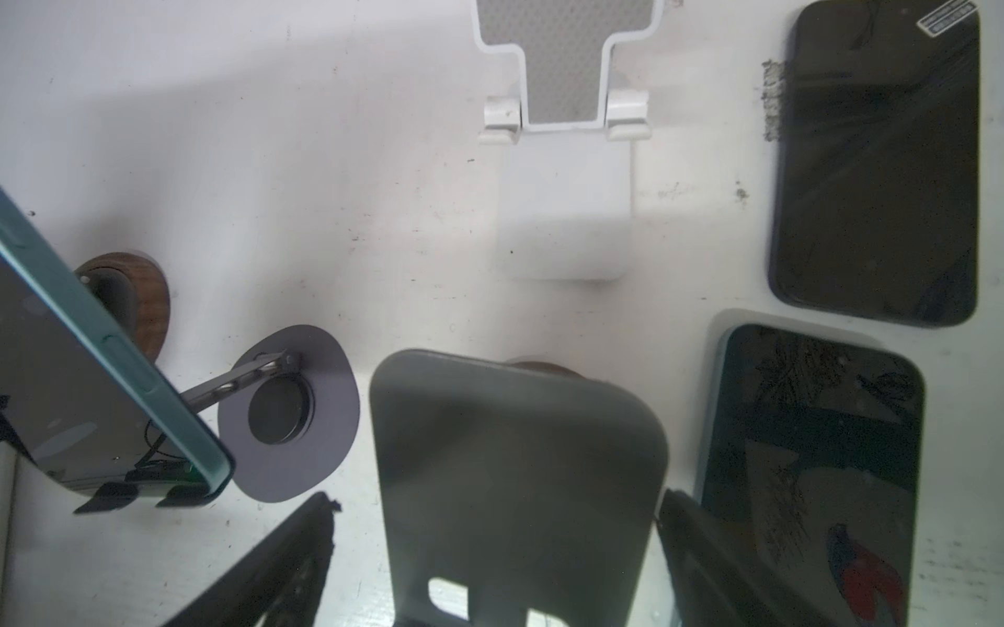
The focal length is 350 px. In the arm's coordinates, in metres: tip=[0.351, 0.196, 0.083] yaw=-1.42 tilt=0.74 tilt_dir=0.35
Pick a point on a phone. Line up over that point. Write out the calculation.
Phone: pixel (876, 223)
Spot straight below the gripper: (527, 468)
Gap right in the image ≈ 0.156 m
Gap up in the image ≈ 0.099 m
Image right, in the arm's axes = (cos(yaw), sin(yaw)) = (cos(-1.42), sin(-1.42)) = (0.150, -0.989)
Image up, in the arm's axes = (-sin(yaw), cos(yaw)) = (0.989, 0.150)
Move = gap right × image right + gap up × image up = 0.156 × (0.150, -0.989) + 0.099 × (0.989, 0.150) = (0.121, -0.139) m
Target = tip + move = (0.351, 0.196) + (0.121, -0.139) = (0.472, 0.057) m
Distance to move = √(0.121² + (-0.139)²) = 0.184 m
Already lined up (within 0.02 m)? 0.184 ≥ 0.02, so no
